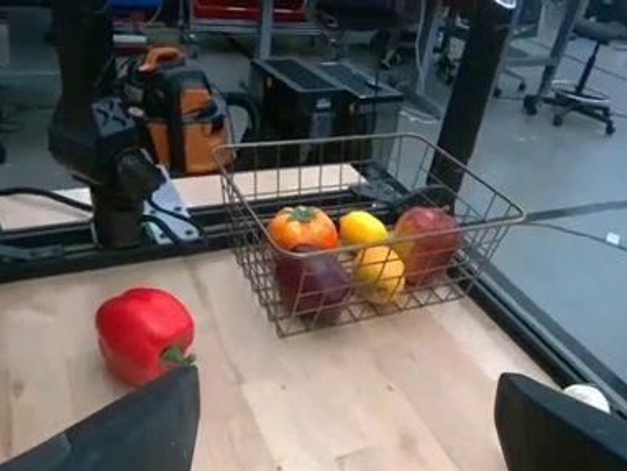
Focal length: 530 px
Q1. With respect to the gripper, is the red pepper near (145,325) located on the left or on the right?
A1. left

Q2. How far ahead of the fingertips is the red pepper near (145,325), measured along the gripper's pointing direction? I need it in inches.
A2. 12.1 inches

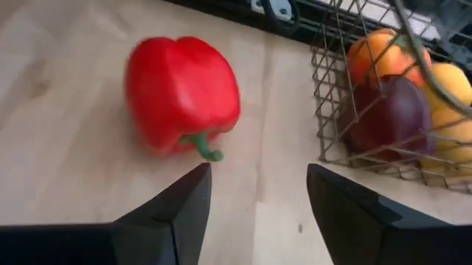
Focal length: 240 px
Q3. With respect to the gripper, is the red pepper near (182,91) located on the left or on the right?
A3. left

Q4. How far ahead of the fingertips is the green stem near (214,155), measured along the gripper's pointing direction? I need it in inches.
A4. 1.9 inches

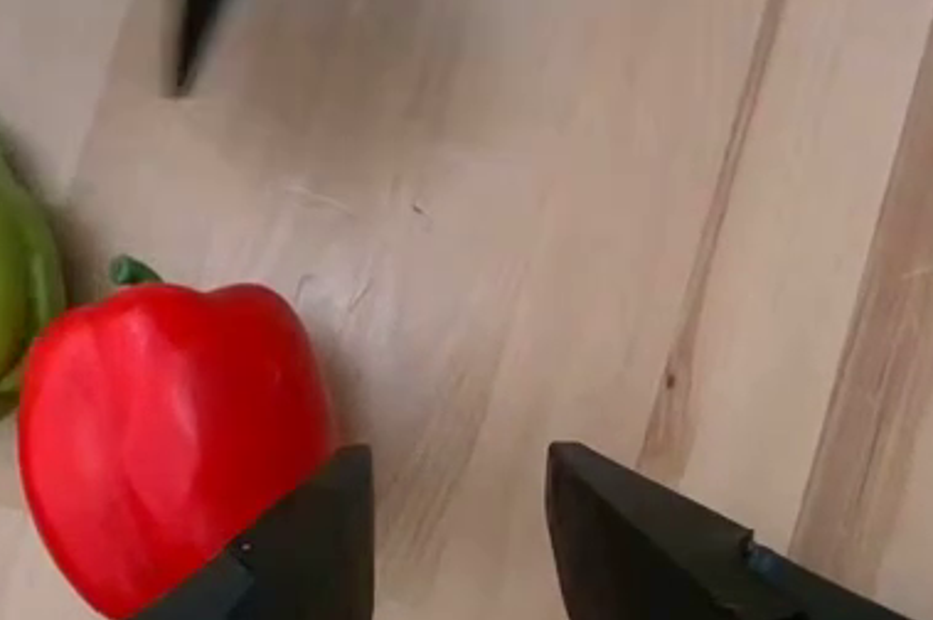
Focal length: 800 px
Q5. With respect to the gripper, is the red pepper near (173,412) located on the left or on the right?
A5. left

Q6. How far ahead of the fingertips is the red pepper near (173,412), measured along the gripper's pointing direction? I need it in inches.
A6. 2.3 inches

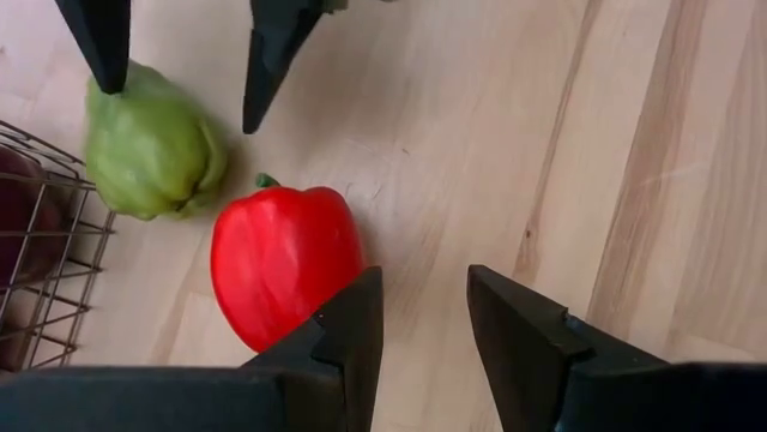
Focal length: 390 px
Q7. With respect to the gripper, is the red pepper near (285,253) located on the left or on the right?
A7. left

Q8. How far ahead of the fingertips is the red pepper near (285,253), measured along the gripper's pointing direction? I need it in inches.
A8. 2.3 inches

